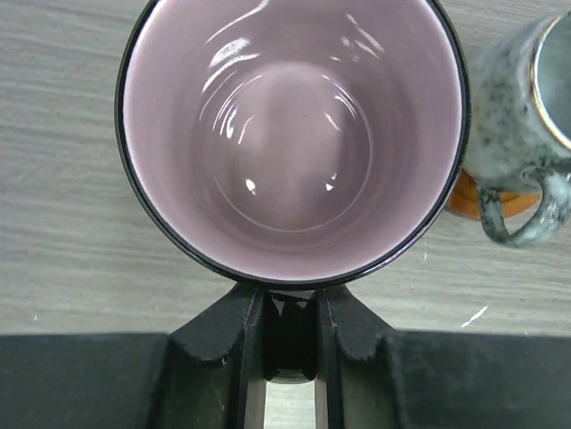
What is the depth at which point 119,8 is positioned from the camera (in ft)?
0.847

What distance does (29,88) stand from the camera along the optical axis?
9.74 inches

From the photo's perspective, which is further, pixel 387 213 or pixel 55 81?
pixel 55 81

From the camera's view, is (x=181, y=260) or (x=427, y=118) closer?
(x=427, y=118)

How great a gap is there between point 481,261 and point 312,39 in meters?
0.215

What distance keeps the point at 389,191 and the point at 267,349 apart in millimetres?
62

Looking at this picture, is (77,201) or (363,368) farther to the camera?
(77,201)

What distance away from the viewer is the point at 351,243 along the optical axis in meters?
0.120

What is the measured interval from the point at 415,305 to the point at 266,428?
126mm

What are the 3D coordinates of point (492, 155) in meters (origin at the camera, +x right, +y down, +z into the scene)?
(0.113, -0.032, 0.216)

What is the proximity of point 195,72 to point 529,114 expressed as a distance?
0.518 feet

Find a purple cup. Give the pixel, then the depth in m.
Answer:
[293, 128], 0.145 m

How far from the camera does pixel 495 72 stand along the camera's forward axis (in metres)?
0.203

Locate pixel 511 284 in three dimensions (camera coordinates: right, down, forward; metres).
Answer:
(0.161, 0.050, 0.278)

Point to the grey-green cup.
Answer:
(544, 99)

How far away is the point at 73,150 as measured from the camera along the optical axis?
0.248 meters

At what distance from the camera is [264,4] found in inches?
4.66

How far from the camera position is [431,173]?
10.7cm

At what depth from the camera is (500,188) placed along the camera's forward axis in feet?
0.777
